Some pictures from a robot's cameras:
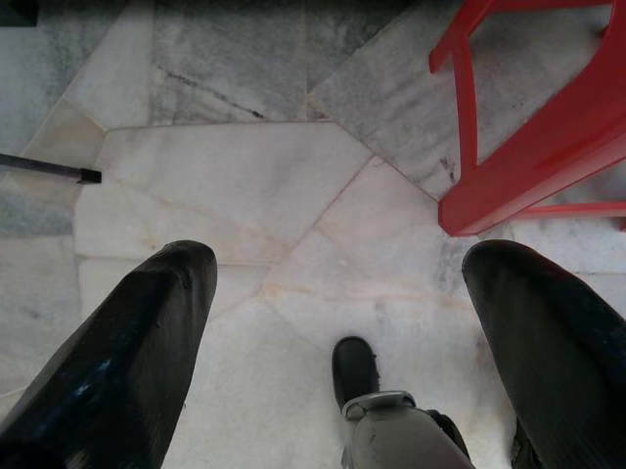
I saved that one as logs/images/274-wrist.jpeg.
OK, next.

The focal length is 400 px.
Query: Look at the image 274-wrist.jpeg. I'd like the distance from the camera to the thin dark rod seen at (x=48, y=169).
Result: It's roughly 63.9 cm from the lens.
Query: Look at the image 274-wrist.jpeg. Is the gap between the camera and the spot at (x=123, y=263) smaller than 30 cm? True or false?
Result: False.
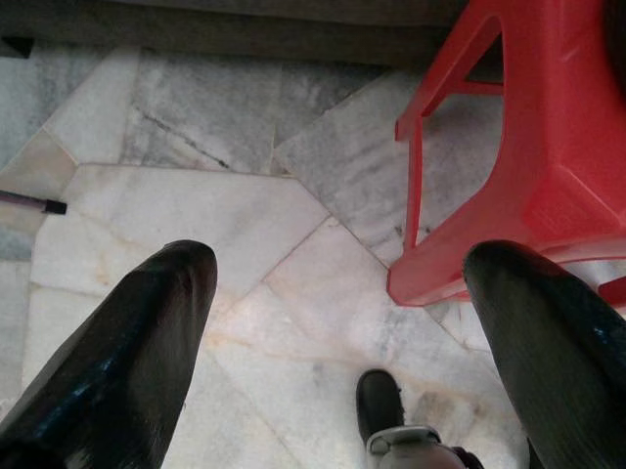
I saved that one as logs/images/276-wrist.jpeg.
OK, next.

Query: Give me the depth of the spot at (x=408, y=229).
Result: It's 55.9 cm away.
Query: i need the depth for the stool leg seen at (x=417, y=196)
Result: I'd estimate 55.1 cm.
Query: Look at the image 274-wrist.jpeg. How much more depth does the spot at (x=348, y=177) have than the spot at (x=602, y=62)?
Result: By about 37.0 cm.
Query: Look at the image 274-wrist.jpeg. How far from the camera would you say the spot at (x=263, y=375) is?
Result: 64.0 cm or so.
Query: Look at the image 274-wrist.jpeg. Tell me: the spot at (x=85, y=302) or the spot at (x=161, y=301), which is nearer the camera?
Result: That would be the spot at (x=161, y=301).
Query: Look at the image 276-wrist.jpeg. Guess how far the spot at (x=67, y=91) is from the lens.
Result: Estimated at 76.6 cm.
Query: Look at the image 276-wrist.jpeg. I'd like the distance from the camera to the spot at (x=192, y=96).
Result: I'd say 74.3 cm.
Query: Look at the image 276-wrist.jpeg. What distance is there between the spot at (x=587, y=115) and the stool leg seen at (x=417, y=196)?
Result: Estimated: 31.4 cm.
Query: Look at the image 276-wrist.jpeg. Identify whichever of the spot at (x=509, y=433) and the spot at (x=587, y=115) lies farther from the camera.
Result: The spot at (x=509, y=433) is deeper.
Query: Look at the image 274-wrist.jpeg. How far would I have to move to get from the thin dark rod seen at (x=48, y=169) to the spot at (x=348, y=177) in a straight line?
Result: 48.7 cm
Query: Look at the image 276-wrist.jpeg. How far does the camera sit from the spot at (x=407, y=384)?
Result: That's 62.5 cm.
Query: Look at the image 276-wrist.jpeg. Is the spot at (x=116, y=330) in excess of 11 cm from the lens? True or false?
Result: False.
